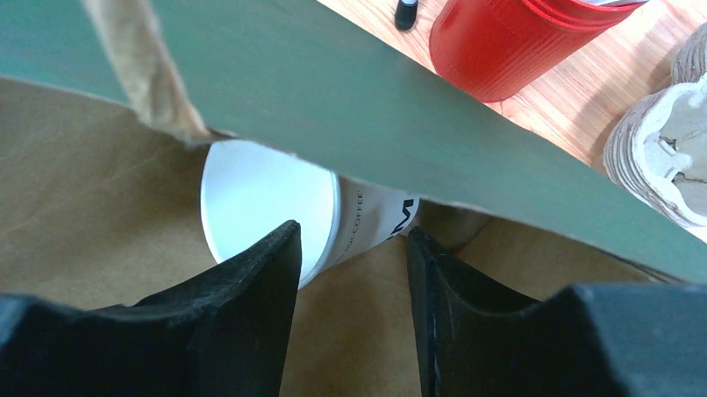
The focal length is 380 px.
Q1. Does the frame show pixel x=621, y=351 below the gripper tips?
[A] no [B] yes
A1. B

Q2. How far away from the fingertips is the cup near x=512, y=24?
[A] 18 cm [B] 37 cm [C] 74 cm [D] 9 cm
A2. A

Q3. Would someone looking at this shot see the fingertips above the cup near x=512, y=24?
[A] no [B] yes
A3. A

